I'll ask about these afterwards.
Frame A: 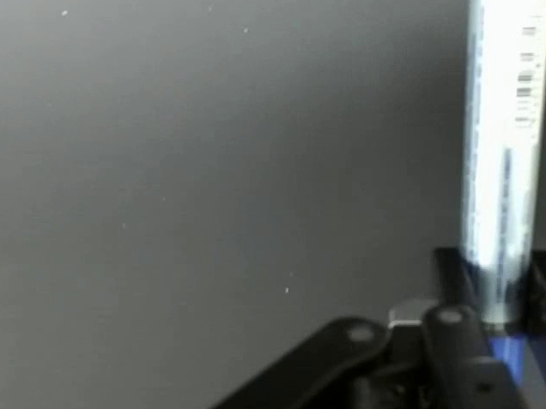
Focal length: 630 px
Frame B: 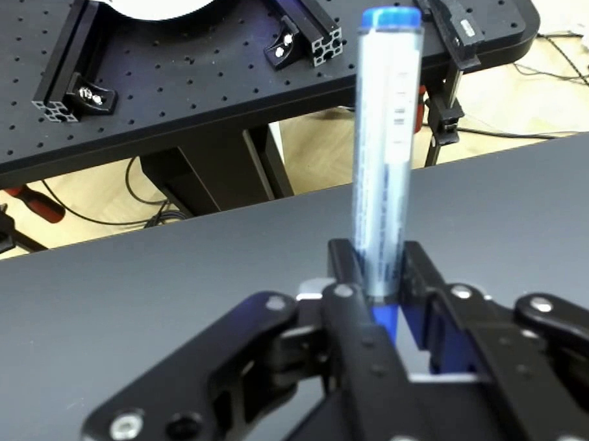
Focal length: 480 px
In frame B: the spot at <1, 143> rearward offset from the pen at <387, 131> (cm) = 31.5
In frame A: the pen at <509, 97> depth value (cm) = 13.5
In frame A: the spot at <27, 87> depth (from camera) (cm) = 25.3
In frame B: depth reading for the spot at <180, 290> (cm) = 41.1
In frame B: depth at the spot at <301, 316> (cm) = 12.4
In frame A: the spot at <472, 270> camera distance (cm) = 15.2
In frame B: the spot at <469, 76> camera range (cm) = 139.6
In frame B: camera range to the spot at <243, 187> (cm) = 67.8
